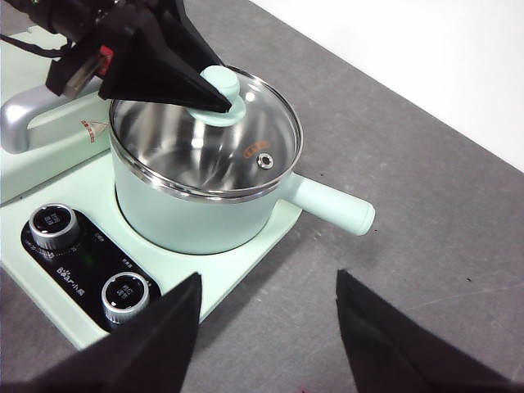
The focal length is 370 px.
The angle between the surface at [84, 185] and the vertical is 87 deg.
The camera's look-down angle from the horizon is 50 deg.
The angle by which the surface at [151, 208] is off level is 89 deg.
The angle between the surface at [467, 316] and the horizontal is 0 deg.
